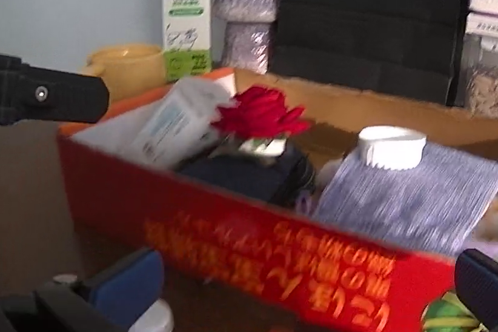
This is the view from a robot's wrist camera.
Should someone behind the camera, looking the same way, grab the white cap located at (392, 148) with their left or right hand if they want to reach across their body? left
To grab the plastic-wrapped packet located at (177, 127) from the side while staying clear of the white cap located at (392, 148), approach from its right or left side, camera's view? left
